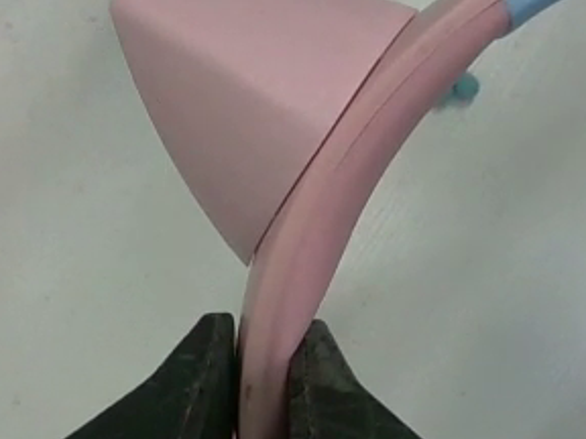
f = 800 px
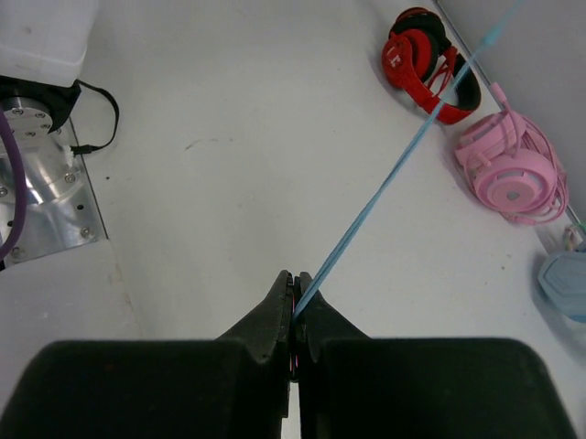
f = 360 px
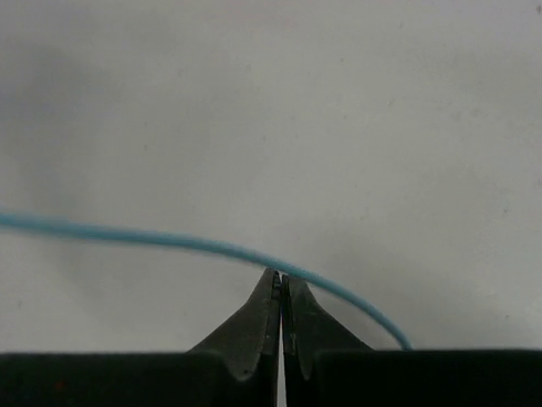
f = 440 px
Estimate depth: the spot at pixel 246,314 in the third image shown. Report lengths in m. 0.100 m.
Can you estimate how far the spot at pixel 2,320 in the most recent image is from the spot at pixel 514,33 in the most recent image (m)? 0.368 m.
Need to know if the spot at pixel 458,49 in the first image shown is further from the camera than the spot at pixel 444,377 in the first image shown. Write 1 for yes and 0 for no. 0
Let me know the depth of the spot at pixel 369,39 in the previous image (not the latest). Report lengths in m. 0.630 m.
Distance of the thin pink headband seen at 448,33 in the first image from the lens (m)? 0.121 m.
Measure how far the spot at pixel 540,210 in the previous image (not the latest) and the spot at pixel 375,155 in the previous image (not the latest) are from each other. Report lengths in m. 0.259 m.
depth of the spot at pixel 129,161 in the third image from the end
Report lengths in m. 0.459 m.
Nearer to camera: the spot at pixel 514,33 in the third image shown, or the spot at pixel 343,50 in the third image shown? The spot at pixel 514,33 in the third image shown.
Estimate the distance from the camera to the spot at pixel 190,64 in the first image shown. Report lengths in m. 0.134 m.
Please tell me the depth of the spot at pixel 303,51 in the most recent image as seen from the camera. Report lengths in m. 0.269 m.
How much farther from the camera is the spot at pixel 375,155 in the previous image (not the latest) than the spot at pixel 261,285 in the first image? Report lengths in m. 0.408 m.
